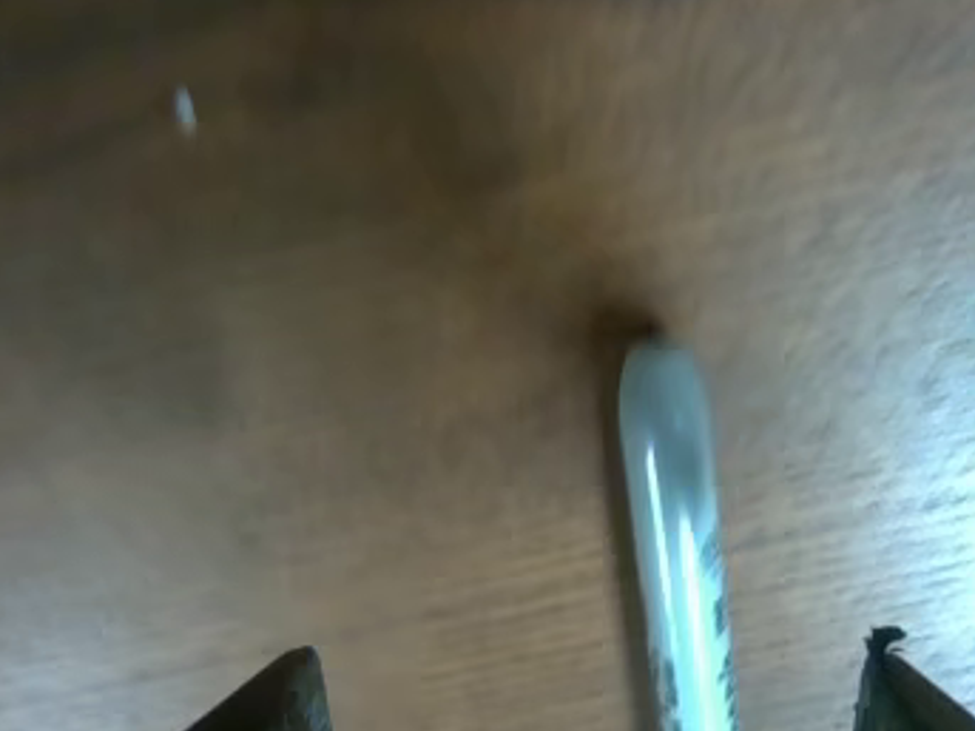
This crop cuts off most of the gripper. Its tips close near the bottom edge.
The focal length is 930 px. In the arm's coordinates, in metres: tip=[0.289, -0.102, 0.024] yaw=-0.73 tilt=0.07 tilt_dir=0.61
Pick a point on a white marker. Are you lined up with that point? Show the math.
White marker: at (669, 462)
Spot straight below the gripper: (591, 517)
Gap right in the image ≈ 0.010 m
Gap up in the image ≈ 0.013 m
Image right, in the arm's axes = (cos(yaw), sin(yaw)) = (cos(-0.73), sin(-0.73)) = (0.745, -0.667)
Image up, in the arm's axes = (-sin(yaw), cos(yaw)) = (0.667, 0.745)
Move = gap right · image right + gap up · image up = 0.010 · (0.745, -0.667) + 0.013 · (0.667, 0.745) = (0.016, 0.003) m
Goal = tip + move = (0.289, -0.102) + (0.016, 0.003) = (0.305, -0.099) m
Length of the move = √(0.016² + 0.003²) = 0.016 m
Lined up (within 0.02 m)? 0.016 < 0.02, so yes
